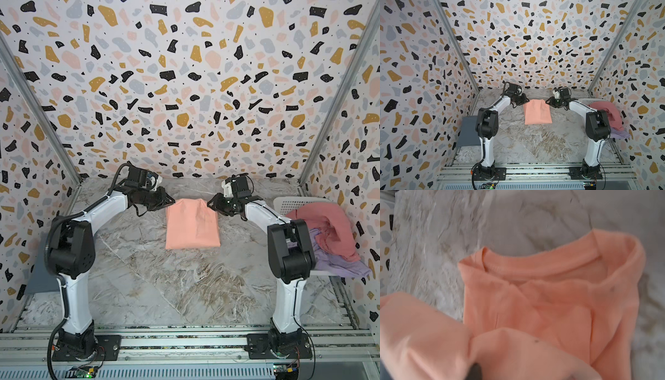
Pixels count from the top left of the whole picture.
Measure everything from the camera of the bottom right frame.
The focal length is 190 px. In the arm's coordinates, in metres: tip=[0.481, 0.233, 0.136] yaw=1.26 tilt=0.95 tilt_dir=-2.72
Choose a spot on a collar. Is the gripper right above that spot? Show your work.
Collar: at (541, 272)
Spot straight below the gripper: (510, 372)
Gap right in the picture ≈ -0.043 m (measured in the arm's xy plane; from this camera angle, the point appears right of the landing spot)
Gap up in the picture ≈ 0.063 m
Picture right, in the arm's axes = (cos(yaw), sin(yaw)) = (cos(1.26), sin(1.26)) = (0.306, 0.952)
Picture up, in the arm's axes = (-sin(yaw), cos(yaw)) = (-0.952, 0.306)
Move = gap right * picture right + gap up * picture up = -0.043 * (0.306, 0.952) + 0.063 * (-0.952, 0.306) = (-0.073, -0.022) m
New position = tip + move = (0.481, 0.233) + (-0.073, -0.022) = (0.408, 0.211) m
Length of the move = sqrt((-0.073)^2 + (-0.022)^2) = 0.076 m
Lined up (within 0.02 m)? 0.076 >= 0.02, so no
